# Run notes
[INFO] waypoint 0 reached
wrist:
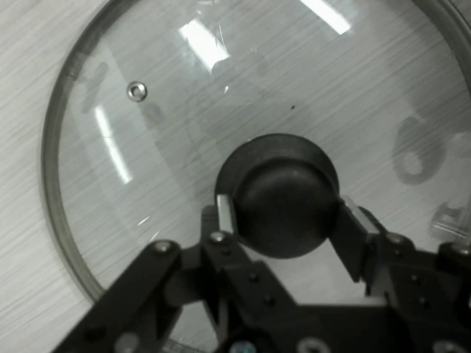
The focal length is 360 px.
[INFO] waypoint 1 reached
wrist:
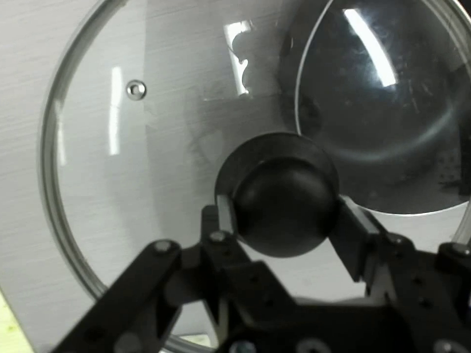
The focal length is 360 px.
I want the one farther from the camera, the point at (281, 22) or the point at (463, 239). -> The point at (281, 22).
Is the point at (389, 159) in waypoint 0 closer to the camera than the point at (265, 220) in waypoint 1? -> No.
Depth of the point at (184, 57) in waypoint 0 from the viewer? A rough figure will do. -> 19 cm.
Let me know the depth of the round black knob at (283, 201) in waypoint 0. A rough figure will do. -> 15 cm.
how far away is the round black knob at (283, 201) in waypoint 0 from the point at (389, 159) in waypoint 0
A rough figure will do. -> 9 cm.
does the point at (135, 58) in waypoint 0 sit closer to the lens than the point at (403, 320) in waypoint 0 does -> No.
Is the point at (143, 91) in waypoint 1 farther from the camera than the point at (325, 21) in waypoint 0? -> Yes.
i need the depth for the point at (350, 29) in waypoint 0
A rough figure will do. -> 19 cm.
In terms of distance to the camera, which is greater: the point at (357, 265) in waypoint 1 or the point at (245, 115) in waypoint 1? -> The point at (245, 115) in waypoint 1.
